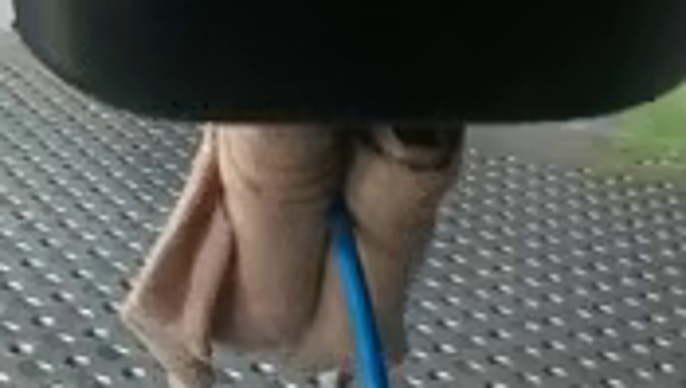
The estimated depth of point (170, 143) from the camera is 585 mm.
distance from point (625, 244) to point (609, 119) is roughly 176 mm
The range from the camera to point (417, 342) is 447 mm.
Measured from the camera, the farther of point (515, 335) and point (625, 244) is point (625, 244).
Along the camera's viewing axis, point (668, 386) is 446 mm out.
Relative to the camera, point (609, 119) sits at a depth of 721 mm.
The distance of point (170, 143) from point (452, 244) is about 151 mm.
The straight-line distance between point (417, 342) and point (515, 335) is 41 mm.
